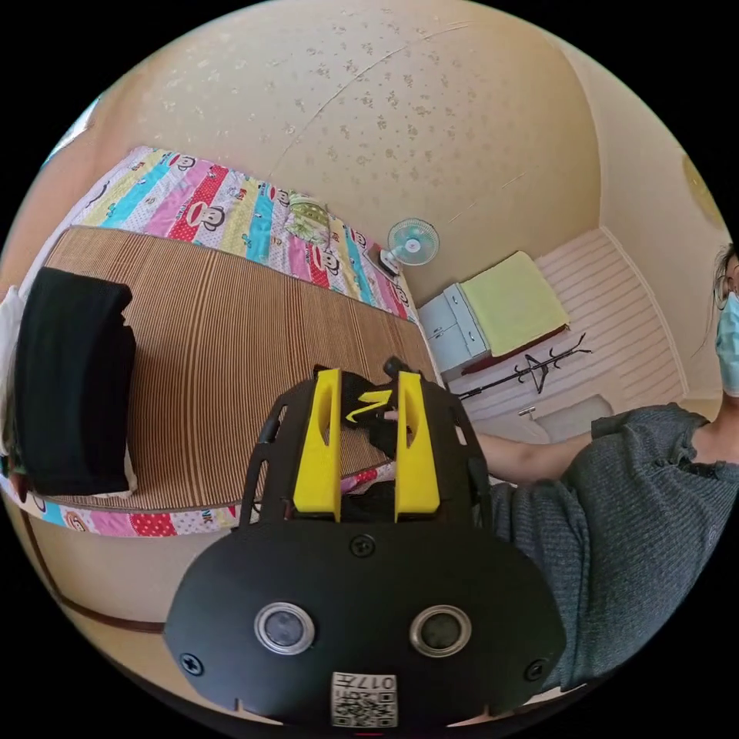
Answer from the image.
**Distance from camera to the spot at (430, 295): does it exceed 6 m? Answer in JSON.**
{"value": false}

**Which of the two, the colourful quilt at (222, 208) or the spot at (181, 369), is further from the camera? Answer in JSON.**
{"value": "colourful quilt at (222, 208)"}

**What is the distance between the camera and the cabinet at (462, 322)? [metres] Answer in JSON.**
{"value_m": 2.18}

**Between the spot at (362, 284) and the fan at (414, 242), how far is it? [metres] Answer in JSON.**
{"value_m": 0.53}

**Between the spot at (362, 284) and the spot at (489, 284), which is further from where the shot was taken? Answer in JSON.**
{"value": "spot at (489, 284)"}

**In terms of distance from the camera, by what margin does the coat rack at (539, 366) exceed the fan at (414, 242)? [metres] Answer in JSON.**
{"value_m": 0.63}

